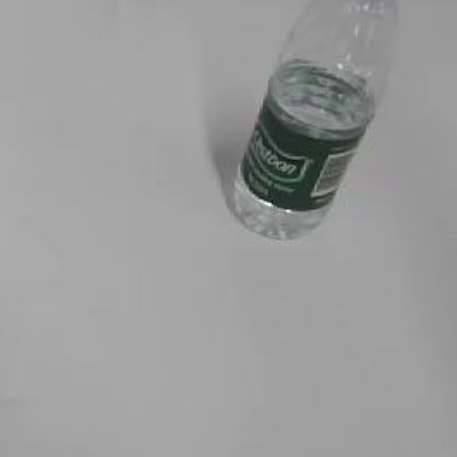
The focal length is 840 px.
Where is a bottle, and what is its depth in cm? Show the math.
Location: (325, 88)
Edge pixels: (279, 61), (375, 106)
Apparent size = √((375 − 279)² + (106 − 61)²) = 106 px
Physical size ≈ 5.4 cm
Distance from the camera = focal length × physical size / apparent size = 840 × 5.4 / 106 = 42.8 cm
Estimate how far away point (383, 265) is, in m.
0.491
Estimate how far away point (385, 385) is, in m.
0.435
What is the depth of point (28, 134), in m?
0.521
